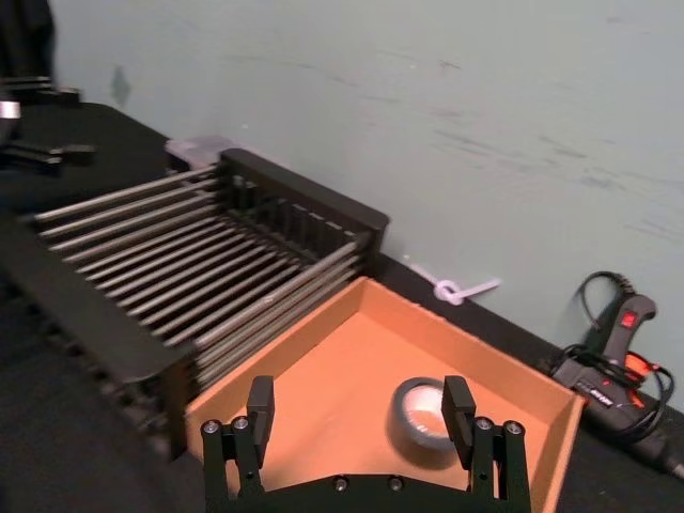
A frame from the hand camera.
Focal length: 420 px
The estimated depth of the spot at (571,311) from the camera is 39.0 centimeters.
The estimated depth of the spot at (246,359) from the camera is 29.8 centimeters.
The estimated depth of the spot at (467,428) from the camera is 15.6 centimeters.
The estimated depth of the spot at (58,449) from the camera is 26.1 centimeters.
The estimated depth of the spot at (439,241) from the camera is 45.7 centimeters.
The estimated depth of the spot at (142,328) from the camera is 23.5 centimeters.
